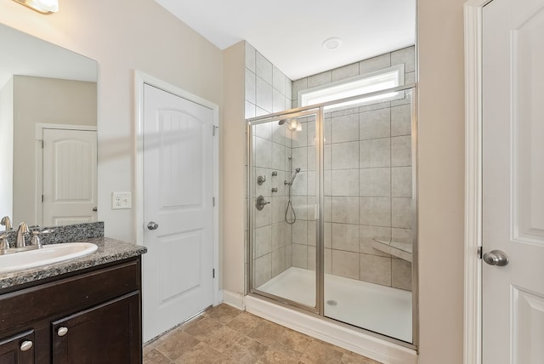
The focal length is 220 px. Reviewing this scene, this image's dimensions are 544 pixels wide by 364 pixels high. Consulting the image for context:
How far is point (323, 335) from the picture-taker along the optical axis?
1785 millimetres

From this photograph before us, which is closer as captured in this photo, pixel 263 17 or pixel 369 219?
pixel 263 17

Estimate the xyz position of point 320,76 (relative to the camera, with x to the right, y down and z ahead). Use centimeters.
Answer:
(65, -142, 298)

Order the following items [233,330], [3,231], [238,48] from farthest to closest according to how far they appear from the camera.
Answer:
[238,48] > [233,330] > [3,231]

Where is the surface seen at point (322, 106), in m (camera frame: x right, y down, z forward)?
(0.45, -0.67, 1.98)

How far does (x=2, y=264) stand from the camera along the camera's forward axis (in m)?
0.98

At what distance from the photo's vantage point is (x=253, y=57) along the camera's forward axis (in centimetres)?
239

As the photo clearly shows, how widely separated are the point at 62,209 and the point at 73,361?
83 centimetres

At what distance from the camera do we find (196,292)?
209cm

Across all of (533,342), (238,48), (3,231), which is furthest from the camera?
(238,48)

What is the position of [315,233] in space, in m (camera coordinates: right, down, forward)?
(0.41, 0.48, 2.08)

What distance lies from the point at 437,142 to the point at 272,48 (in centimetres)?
193

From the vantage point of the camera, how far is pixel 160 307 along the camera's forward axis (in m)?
1.79

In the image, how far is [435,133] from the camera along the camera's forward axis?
128 cm

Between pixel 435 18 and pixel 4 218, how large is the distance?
2.57 meters

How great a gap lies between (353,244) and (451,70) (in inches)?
72.9

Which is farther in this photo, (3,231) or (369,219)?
(369,219)

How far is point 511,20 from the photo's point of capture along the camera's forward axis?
0.95 metres

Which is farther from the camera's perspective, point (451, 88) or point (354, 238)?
point (354, 238)

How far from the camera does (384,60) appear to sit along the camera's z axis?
255 cm

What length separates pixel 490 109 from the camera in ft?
3.35

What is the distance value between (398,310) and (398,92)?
1846 millimetres

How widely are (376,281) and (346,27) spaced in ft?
8.52
